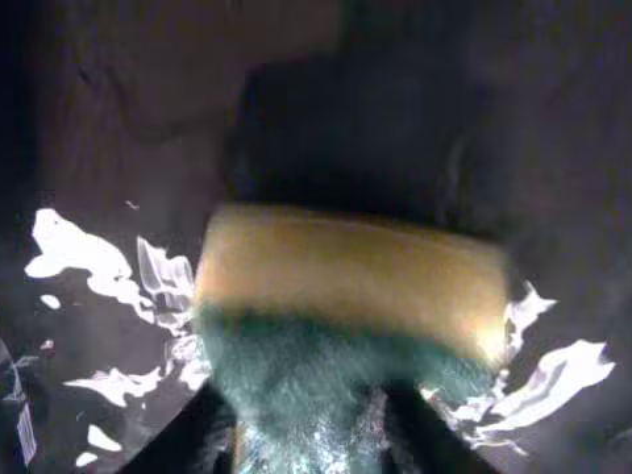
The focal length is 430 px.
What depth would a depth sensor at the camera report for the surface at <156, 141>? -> About 8.2 cm
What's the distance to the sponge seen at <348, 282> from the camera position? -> About 7.5 cm
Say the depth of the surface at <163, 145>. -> About 8.2 cm
